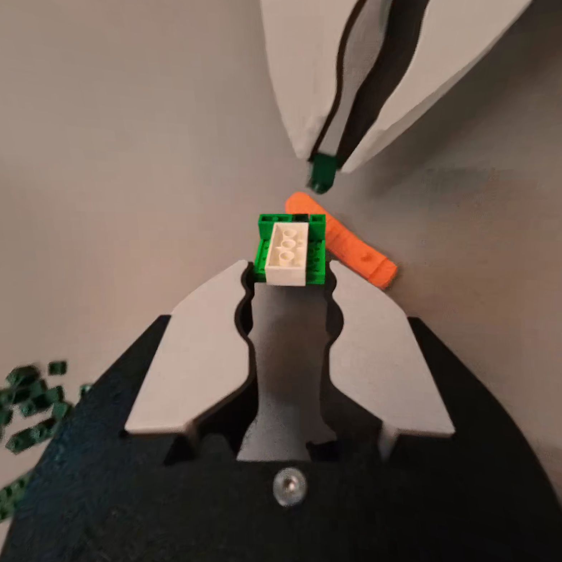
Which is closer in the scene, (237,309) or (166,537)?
(166,537)

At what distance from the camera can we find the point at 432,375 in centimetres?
7.3

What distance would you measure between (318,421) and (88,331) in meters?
0.141

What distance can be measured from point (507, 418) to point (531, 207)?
15.5 cm

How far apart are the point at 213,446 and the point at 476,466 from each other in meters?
0.052

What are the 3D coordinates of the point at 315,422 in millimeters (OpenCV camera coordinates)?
(19, 78, 158)

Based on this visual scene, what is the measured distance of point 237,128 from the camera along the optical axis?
0.585ft

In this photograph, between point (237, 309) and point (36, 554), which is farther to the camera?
point (237, 309)

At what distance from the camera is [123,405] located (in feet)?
0.219

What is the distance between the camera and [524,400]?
0.154 metres

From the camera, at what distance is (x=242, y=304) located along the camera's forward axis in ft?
0.334

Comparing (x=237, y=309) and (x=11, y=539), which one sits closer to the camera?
(x=11, y=539)

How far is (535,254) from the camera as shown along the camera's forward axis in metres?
0.161

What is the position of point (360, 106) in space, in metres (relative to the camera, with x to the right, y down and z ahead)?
(0.023, -0.051, 0.085)

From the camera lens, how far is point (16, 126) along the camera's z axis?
0.185 metres

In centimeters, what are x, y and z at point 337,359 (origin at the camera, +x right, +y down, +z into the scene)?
(1.5, 2.1, 7.8)

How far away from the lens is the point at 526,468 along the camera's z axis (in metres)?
0.054

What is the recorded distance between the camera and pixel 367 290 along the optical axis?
4.13 inches

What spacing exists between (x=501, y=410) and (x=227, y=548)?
2.50 inches

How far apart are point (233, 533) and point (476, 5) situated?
0.113 metres

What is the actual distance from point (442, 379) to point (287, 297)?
102mm
